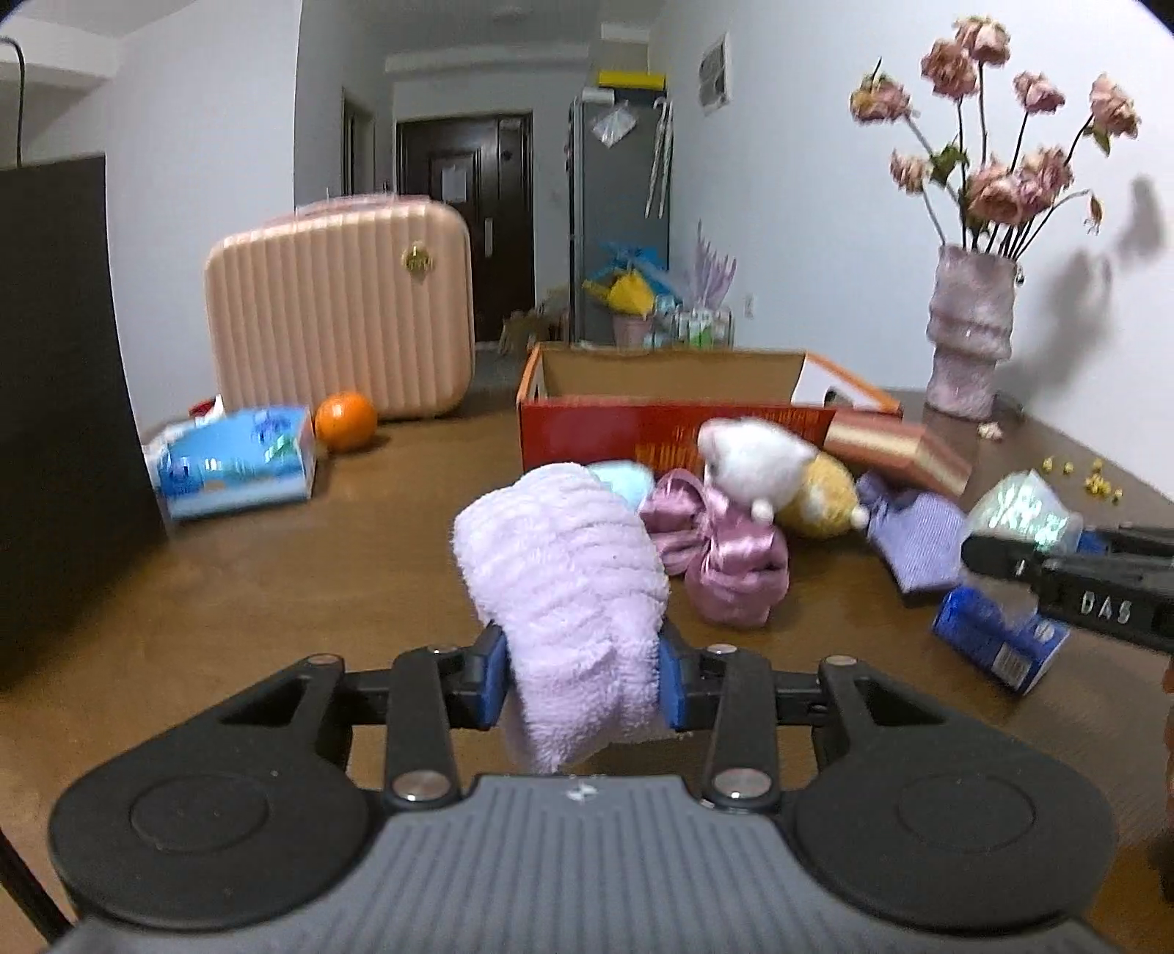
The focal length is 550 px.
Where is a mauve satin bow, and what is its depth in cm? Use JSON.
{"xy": [731, 561], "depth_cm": 26.0}
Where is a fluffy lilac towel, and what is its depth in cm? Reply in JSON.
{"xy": [556, 561], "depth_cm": 14.0}
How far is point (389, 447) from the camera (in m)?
0.522
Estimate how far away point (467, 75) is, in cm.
364.0
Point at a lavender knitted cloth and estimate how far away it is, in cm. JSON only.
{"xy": [915, 528], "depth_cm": 30.6}
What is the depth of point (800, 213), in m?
1.448
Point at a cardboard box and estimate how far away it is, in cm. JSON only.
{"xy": [588, 405], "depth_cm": 40.9}
